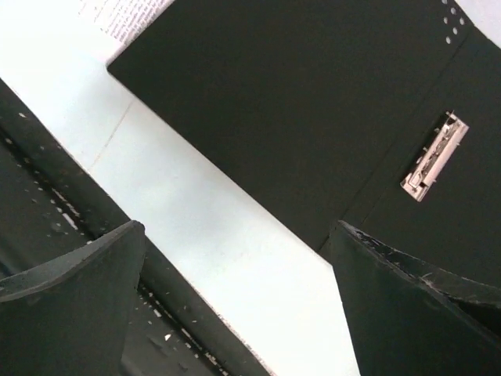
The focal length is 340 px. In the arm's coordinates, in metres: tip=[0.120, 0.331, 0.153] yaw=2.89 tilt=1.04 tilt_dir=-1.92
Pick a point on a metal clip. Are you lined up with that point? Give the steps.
Metal clip: pixel (418, 182)
Spot straight below the gripper: (210, 232)
Error right in the picture ≈ 0.205 m
Error up in the picture ≈ 0.051 m
Picture right, in the arm's axes = (cos(yaw), sin(yaw)) = (cos(2.89), sin(2.89)) = (-0.969, 0.249)
Picture up, in the arm's axes = (-sin(yaw), cos(yaw)) = (-0.249, -0.969)
Move = error right * picture right + error up * picture up = 0.205 * (-0.969, 0.249) + 0.051 * (-0.249, -0.969) = (-0.211, 0.002) m
Goal = tip + move = (0.120, 0.331) + (-0.211, 0.002) = (-0.091, 0.333) m
Length of the move = sqrt((-0.211)^2 + 0.002^2) = 0.211 m
Lined up (within 0.02 m)? 0.211 >= 0.02, so no
